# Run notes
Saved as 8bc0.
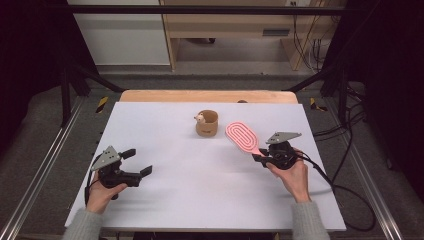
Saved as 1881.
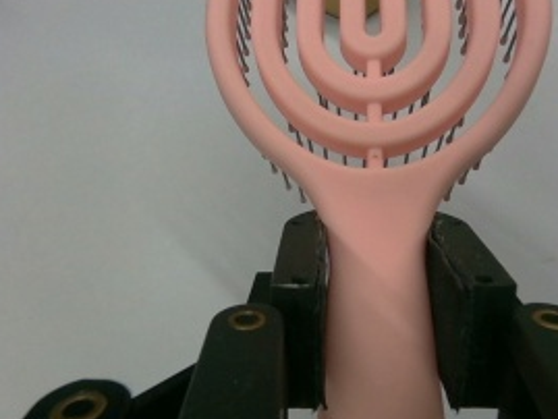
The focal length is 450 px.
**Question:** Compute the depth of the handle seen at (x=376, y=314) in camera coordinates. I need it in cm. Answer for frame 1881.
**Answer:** Around 8 centimeters.

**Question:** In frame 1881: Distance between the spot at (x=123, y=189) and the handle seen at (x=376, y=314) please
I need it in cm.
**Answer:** Around 16 centimeters.

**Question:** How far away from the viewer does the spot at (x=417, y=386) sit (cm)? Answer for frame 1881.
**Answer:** Around 8 centimeters.

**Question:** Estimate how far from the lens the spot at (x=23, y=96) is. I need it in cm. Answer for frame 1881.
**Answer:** Around 26 centimeters.

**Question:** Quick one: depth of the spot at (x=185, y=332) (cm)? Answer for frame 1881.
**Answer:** Around 18 centimeters.

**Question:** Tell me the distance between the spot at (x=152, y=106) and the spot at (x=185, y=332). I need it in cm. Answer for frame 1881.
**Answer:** Around 12 centimeters.

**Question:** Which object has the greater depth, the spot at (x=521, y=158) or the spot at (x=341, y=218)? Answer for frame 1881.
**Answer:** The spot at (x=521, y=158).

